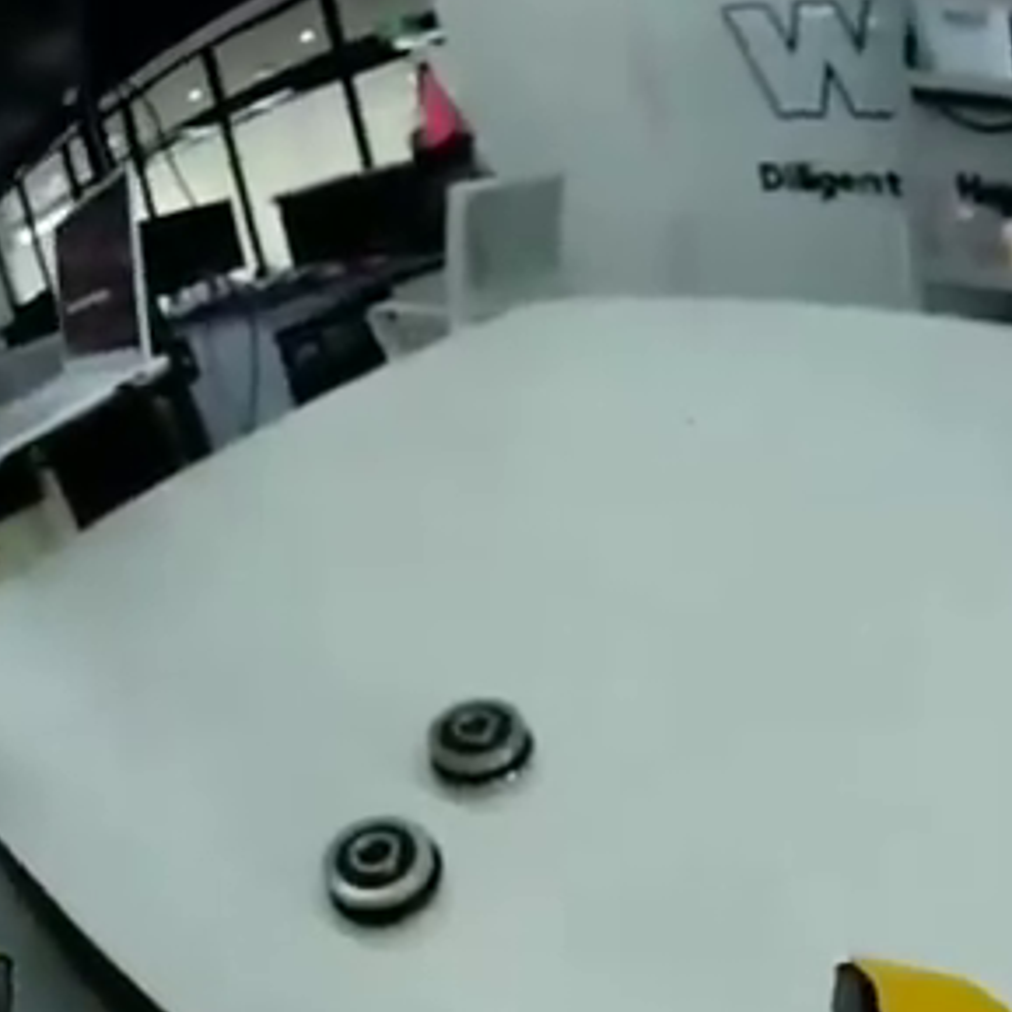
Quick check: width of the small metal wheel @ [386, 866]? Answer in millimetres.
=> Best guess: 42 millimetres.
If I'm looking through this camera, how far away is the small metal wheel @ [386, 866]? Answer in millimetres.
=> Close to 252 millimetres.
